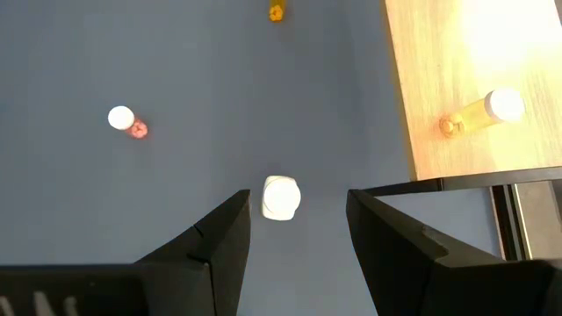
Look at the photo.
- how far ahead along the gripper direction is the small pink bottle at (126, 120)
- The small pink bottle at (126, 120) is 0.220 meters ahead.
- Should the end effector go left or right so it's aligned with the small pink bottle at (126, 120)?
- Hmm, left.
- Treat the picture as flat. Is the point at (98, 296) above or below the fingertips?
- The point at (98, 296) appears below the fingertips in the picture.
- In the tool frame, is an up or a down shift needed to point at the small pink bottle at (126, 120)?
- To aim directly at the small pink bottle at (126, 120), the end effector must shift, in its own frame, down.
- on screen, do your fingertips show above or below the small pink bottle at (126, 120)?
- The fingertips appear below the small pink bottle at (126, 120) in the 2D image.
